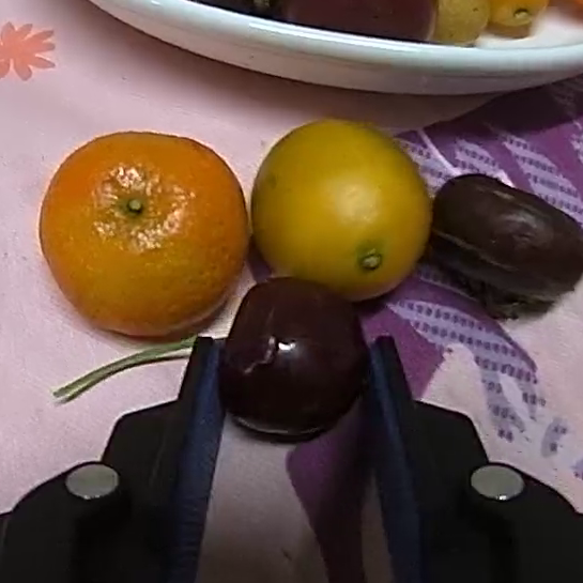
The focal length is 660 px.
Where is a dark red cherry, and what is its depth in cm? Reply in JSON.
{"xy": [291, 354], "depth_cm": 11.0}
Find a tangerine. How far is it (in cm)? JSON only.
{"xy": [143, 230], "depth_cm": 11.9}
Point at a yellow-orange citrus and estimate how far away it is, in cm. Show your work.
Position in the image: (340, 206)
Edge pixels: (254, 178), (428, 235)
Span in the image = sqrt((428 - 254)^2 + (235 - 178)^2) = 183 px
Physical span ≈ 3.6 cm
Depth = focal length * physical span / span in the image = 660 * 3.6 / 183 = 13.0 cm
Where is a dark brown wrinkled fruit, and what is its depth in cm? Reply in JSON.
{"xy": [508, 247], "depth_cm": 12.7}
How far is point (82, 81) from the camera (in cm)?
17.8
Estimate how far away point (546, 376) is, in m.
0.136
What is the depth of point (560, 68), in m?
0.154
